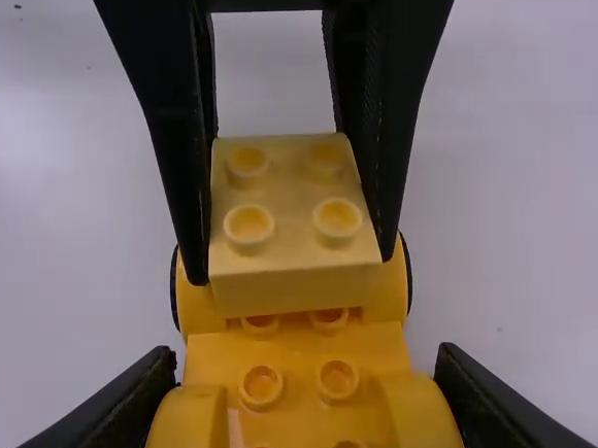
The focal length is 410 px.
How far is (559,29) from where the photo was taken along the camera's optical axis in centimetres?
25.0

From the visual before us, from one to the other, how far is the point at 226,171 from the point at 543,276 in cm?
10.5

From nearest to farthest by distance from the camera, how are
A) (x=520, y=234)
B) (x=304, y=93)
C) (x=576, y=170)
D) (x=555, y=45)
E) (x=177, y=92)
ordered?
(x=177, y=92), (x=520, y=234), (x=576, y=170), (x=304, y=93), (x=555, y=45)

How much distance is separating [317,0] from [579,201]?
0.391 ft

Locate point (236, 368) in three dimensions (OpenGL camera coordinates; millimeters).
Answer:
(-13, -31, -86)

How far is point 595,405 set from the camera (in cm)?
10.1

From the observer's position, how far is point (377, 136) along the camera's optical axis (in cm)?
7.6

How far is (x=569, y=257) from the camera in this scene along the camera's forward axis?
0.431 feet

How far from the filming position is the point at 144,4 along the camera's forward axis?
0.062 meters

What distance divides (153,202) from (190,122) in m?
0.091

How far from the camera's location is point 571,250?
0.133 metres

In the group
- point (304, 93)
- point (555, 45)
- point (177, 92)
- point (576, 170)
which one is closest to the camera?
point (177, 92)

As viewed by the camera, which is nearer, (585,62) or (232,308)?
(232,308)

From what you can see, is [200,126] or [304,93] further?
[304,93]

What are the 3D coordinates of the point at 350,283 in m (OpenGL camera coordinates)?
(0.010, -0.012, -0.081)

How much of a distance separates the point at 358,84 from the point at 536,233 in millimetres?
85

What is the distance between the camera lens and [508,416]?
61 mm

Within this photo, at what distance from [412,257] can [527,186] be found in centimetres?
6.1

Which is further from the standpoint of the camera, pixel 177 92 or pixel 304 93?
pixel 304 93

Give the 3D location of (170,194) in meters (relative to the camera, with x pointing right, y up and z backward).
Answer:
(-0.024, 0.006, -0.075)

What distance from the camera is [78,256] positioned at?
0.449ft

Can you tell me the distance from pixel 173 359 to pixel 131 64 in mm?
65

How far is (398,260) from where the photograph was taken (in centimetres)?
9.4
